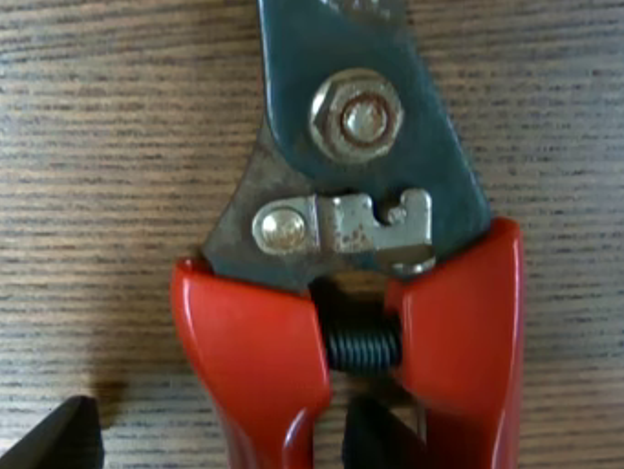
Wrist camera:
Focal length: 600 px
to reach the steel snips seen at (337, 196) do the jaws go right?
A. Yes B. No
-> A. Yes
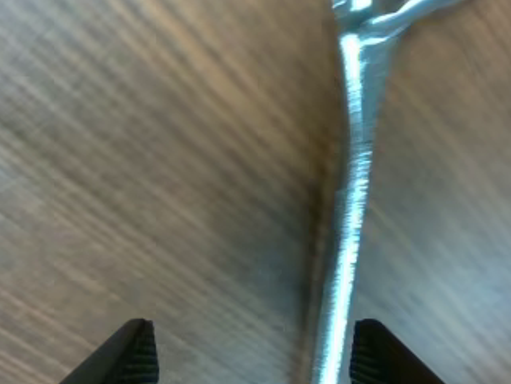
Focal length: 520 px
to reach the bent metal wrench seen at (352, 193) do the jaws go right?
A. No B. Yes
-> B. Yes
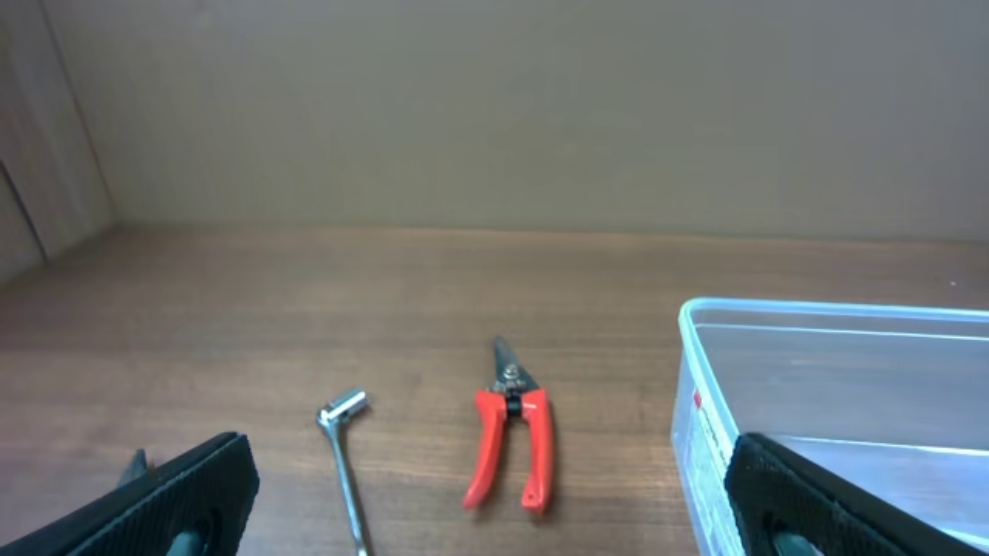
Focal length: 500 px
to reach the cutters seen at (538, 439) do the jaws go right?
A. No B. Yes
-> B. Yes
